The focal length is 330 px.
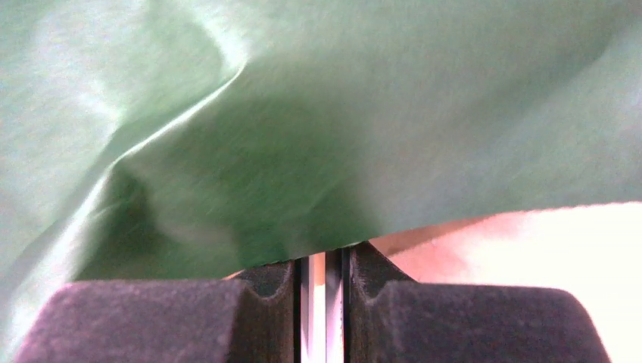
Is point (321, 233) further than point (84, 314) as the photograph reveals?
Yes

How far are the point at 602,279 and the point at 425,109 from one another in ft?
0.404

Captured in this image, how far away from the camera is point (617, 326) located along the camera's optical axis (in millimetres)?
146

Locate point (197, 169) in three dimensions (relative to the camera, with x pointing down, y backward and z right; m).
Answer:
(-0.006, -0.107, -0.043)

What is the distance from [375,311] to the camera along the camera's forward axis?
46mm

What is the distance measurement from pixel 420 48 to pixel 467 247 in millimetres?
100

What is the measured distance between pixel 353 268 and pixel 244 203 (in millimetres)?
43

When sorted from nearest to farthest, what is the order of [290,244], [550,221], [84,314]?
[84,314] < [290,244] < [550,221]

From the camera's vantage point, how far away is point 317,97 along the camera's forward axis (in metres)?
0.104

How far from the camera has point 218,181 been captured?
0.352 ft

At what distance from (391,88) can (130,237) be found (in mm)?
105

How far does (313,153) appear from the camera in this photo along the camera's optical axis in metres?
0.106

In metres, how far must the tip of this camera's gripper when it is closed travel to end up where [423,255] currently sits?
0.054

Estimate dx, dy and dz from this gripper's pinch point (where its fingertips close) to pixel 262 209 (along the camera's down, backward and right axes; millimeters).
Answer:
(-8, 41, -20)

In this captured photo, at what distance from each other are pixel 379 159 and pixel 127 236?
94mm

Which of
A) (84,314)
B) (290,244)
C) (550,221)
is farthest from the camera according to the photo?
(550,221)

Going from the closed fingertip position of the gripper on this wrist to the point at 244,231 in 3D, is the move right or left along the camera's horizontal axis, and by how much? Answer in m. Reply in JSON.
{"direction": "left", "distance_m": 0.026}

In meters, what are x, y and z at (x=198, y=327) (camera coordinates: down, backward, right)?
(0.014, -0.032, -0.013)

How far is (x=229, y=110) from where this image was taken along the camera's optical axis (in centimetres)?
10.6

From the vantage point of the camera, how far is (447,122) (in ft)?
0.350

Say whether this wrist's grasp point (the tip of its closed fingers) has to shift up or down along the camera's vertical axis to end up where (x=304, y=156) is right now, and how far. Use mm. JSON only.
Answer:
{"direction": "up", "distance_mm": 25}

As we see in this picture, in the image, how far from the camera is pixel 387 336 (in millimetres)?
41

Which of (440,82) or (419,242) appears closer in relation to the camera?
(440,82)

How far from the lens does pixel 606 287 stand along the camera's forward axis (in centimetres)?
14.7

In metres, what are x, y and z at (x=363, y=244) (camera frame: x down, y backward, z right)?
(0.019, -0.105, 0.011)

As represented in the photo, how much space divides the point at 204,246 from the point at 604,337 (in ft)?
0.588

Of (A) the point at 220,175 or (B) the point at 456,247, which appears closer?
(A) the point at 220,175
